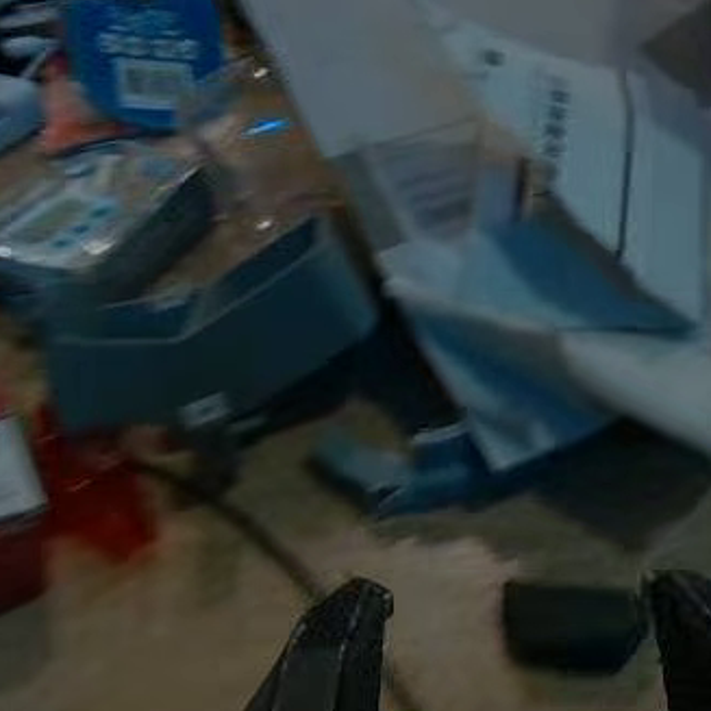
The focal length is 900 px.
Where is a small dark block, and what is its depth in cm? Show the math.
Position in the image: (575, 625)
Endpoints: (570, 672), (577, 585)
Span in pixels = √((577 − 570)² + (672 − 585)²) = 87 px
Physical span ≈ 1.9 cm
Depth = focal length × physical span ÷ span in pixels = 900 × 1.9 ÷ 87 = 19.7 cm
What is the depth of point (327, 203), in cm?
27.9
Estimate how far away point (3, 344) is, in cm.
30.3
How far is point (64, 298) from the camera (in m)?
0.251
